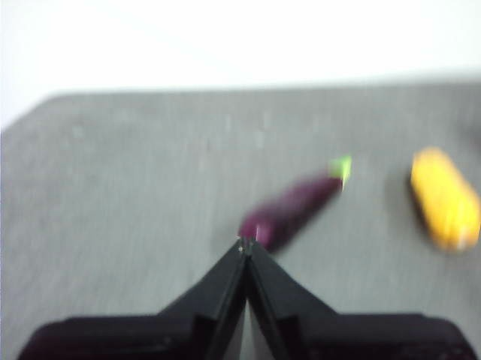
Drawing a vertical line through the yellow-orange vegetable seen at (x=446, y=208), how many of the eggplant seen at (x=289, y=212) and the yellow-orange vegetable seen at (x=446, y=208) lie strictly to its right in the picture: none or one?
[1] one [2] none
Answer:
2
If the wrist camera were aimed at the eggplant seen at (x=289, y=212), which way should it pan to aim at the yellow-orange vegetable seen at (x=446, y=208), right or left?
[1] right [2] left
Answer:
1
